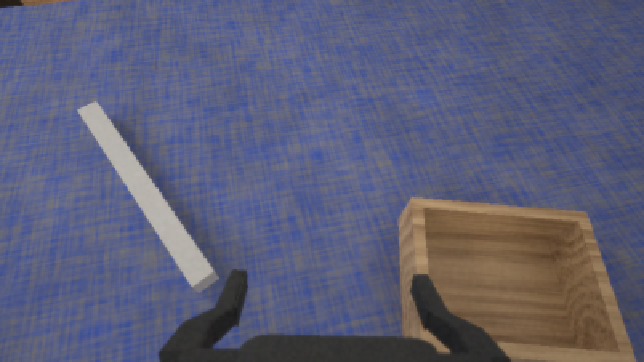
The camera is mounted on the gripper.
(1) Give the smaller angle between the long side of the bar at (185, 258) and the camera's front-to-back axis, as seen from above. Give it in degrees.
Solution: 45 degrees
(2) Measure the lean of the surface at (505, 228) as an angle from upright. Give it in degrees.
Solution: 2 degrees
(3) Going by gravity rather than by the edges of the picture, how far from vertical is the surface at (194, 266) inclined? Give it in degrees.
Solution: 89 degrees
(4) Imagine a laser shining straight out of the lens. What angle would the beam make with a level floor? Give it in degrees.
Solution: 60 degrees
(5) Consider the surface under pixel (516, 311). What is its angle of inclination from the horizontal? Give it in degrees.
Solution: 0 degrees
